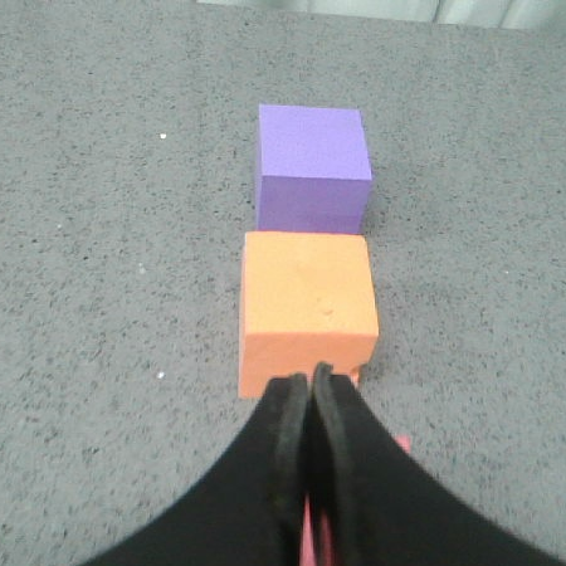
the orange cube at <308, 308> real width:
2.4 in
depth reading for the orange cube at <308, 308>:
10.9 in
